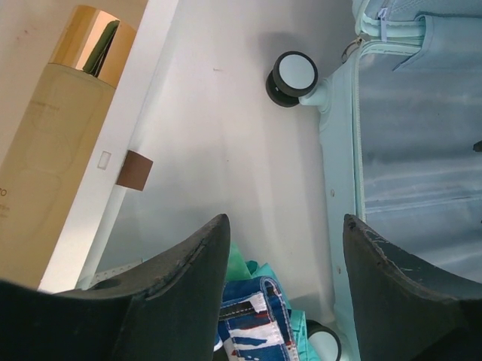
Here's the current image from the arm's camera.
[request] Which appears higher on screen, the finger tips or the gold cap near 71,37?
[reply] The gold cap near 71,37 is higher in the photo.
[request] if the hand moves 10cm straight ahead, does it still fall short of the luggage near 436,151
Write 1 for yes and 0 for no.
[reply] 1
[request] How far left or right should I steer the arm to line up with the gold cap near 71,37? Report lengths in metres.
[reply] Just about 0.124m left.
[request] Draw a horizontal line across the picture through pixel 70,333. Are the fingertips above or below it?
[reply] The fingertips appear above pixel 70,333 in the picture.
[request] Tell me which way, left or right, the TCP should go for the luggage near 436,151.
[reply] I'd say right.
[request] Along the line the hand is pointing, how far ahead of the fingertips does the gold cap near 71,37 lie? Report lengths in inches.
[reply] Roughly 4.0in.
